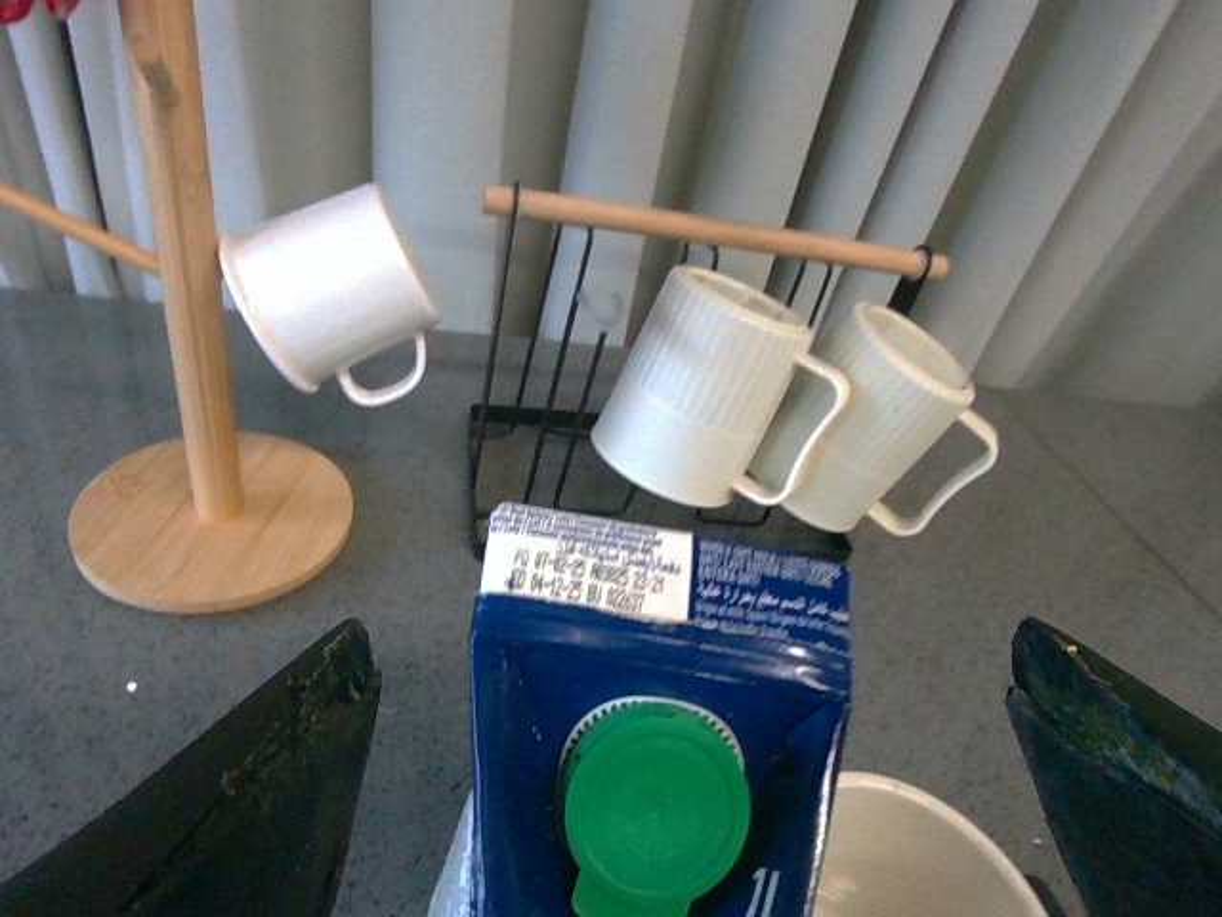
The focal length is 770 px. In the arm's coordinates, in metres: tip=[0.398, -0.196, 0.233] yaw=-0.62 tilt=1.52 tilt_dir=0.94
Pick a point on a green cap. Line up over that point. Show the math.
Green cap: at (653, 805)
Where the gripper would land: (625, 759)
Gap right in the image ≈ 0.006 m
Gap up in the image ≈ -0.003 m
Image right, in the arm's axes = (cos(yaw), sin(yaw)) = (cos(-0.62), sin(-0.62)) = (0.814, -0.581)
Image up, in the arm's axes = (-sin(yaw), cos(yaw)) = (0.581, 0.814)
Move = gap right × image right + gap up × image up = 0.006 × (0.814, -0.581) + (-0.003) × (0.581, 0.814) = (0.003, -0.006) m
Target = tip + move = (0.398, -0.196) + (0.003, -0.006) = (0.401, -0.202) m
Distance to move = √(0.003² + (-0.006)²) = 0.007 m
Already lined up (within 0.02 m)? 0.007 < 0.02, so yes
